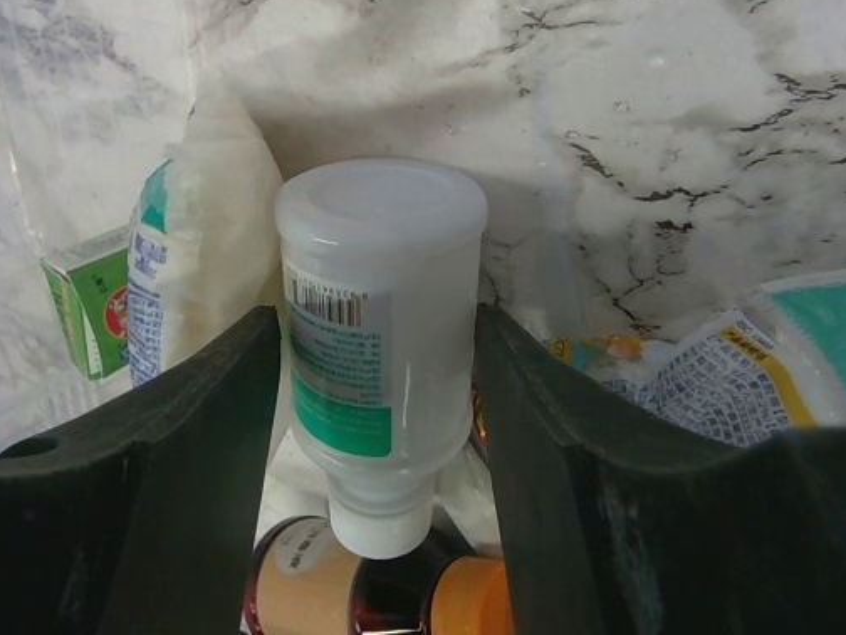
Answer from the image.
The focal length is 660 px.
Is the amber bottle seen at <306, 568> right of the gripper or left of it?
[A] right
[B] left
B
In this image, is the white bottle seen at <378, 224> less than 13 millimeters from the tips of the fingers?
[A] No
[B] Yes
A
